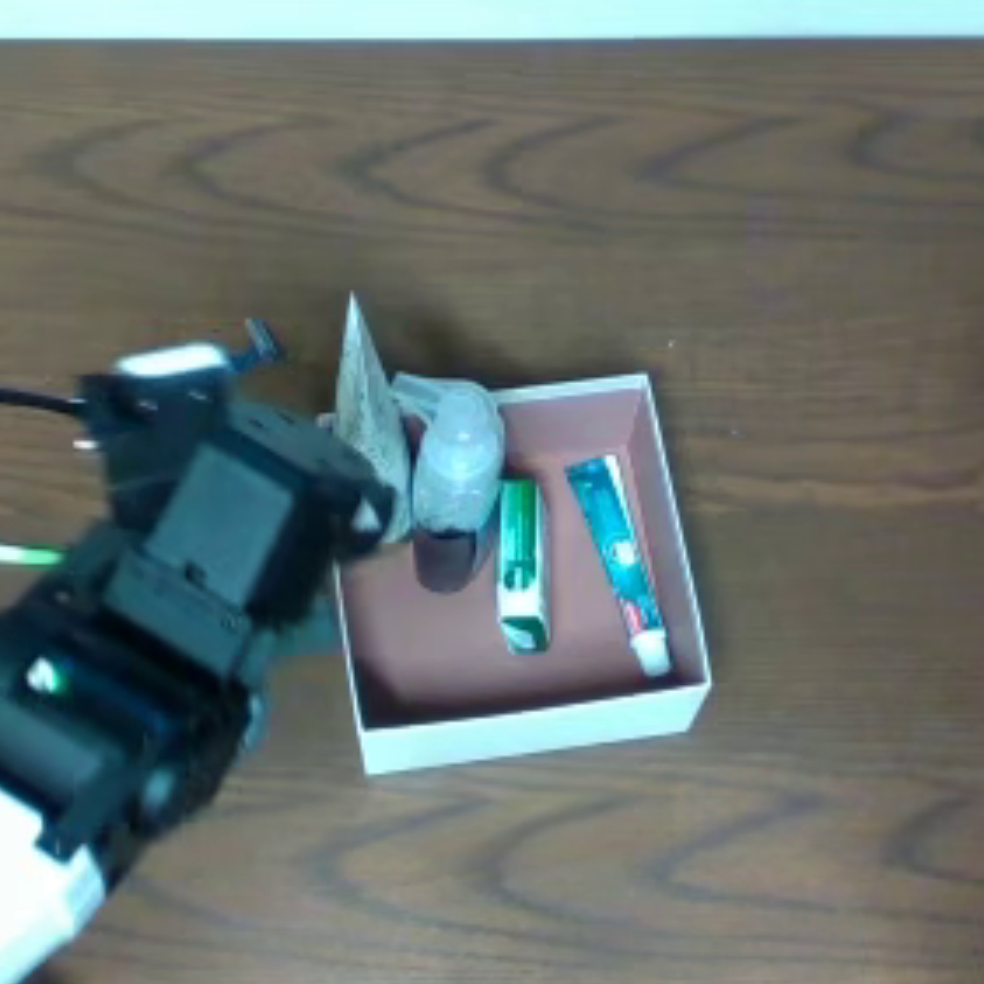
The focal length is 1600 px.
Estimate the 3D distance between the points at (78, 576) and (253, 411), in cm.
13.8
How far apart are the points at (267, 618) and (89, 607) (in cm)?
13.6
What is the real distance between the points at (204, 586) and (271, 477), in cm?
4.2
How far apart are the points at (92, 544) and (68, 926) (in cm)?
20.1
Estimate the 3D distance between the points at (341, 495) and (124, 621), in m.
0.082
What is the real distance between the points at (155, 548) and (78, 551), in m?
0.129
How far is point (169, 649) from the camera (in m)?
0.518
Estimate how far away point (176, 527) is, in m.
0.509
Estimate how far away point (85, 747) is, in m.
0.467
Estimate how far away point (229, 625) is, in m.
0.510
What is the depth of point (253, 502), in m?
0.499
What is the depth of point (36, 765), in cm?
46.4
